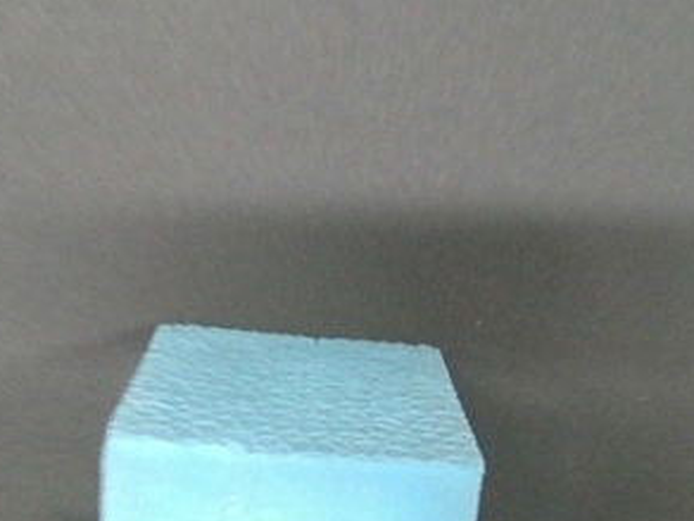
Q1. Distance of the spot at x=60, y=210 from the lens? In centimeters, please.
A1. 17.6 centimeters.

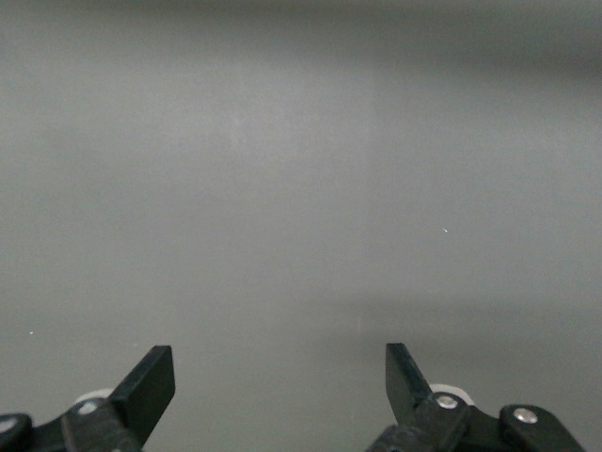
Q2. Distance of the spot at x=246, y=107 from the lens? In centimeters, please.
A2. 57.1 centimeters.

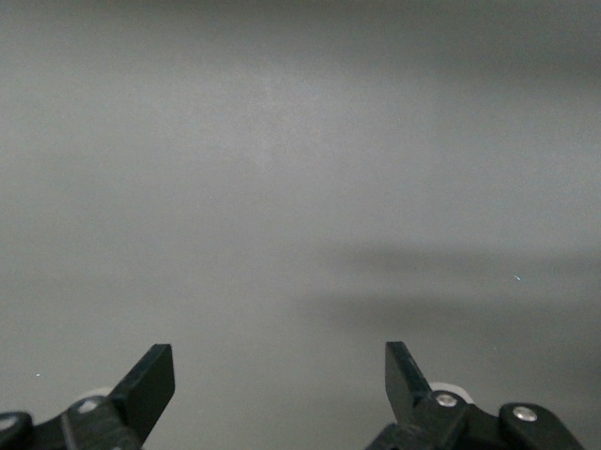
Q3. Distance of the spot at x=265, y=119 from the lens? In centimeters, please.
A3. 46.7 centimeters.

